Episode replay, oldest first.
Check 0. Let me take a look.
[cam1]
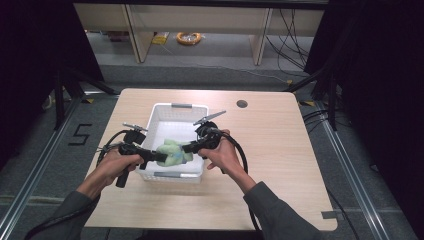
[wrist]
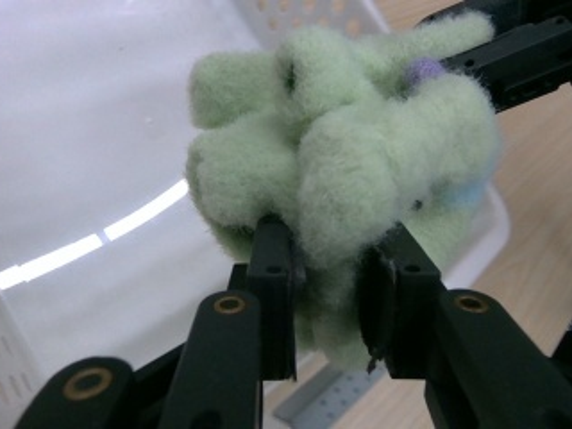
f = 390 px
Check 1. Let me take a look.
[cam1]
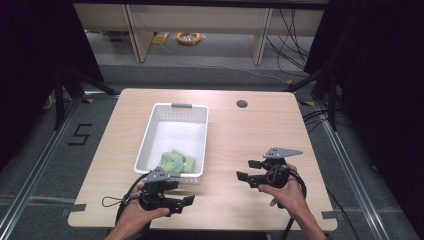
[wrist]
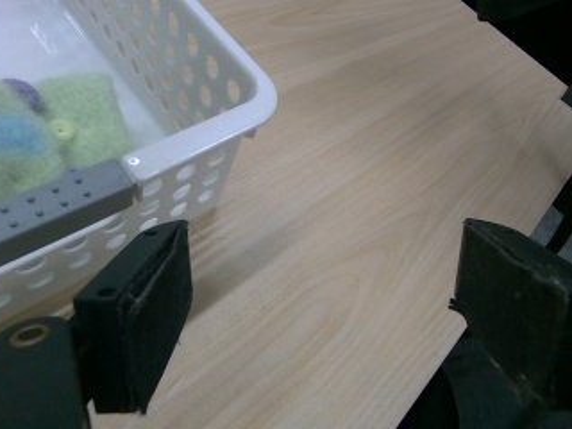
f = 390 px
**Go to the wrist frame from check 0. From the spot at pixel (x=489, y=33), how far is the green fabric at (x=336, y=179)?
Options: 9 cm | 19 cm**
9 cm

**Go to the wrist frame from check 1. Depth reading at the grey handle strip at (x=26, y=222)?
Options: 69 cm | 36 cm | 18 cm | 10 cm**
10 cm

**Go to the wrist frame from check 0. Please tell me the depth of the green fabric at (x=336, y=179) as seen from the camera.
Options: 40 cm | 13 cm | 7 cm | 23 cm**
7 cm

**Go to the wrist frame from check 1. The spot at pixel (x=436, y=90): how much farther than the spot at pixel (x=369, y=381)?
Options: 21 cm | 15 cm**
15 cm

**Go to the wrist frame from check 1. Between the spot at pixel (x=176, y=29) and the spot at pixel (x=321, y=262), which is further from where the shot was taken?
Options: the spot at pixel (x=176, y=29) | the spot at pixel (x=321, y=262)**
the spot at pixel (x=321, y=262)

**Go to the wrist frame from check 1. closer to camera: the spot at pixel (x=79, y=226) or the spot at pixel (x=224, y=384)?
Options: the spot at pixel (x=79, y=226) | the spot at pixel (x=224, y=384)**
the spot at pixel (x=79, y=226)

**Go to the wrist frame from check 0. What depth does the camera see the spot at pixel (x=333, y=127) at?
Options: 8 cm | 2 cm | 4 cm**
8 cm

